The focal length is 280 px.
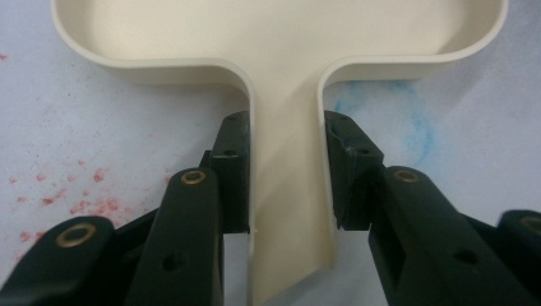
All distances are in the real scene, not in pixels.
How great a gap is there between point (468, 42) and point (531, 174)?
6.7 cm

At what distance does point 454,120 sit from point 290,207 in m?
0.09

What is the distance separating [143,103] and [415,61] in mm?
114

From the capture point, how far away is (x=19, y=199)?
0.405 ft

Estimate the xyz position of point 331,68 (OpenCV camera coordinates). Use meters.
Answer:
(0.022, -0.030, 0.099)

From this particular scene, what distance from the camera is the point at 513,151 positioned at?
0.402 ft

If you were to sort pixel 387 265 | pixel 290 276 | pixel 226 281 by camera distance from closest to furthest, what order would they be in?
pixel 387 265
pixel 290 276
pixel 226 281

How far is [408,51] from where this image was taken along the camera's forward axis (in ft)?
0.38

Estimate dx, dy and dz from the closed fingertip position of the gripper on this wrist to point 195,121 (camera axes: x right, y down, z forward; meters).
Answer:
(-0.039, -0.010, 0.019)

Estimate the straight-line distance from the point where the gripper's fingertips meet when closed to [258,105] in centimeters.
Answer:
1.7

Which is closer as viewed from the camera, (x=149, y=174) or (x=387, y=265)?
(x=387, y=265)

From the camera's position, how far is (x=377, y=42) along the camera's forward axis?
11.8 cm

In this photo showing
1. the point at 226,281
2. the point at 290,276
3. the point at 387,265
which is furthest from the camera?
the point at 226,281

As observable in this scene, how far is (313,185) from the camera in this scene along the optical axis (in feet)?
0.33

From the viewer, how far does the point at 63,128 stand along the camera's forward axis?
12.7cm

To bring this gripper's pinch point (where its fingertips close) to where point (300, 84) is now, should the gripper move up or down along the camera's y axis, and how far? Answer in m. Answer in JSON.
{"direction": "up", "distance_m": 0.023}

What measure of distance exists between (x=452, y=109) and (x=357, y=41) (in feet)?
0.18

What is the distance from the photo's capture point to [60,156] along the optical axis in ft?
0.41

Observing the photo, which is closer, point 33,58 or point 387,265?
point 387,265

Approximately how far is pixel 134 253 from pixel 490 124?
149 millimetres

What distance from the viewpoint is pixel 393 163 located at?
0.12 meters

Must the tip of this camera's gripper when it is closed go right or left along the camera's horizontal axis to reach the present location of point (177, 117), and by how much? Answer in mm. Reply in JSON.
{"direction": "left", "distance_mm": 47}

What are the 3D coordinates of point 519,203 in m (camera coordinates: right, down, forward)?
(0.108, 0.022, 0.120)

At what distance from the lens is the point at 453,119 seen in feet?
0.41

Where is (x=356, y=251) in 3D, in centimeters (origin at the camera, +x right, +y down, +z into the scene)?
(3.7, 4.2, 11.7)

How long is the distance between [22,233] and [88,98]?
0.218ft
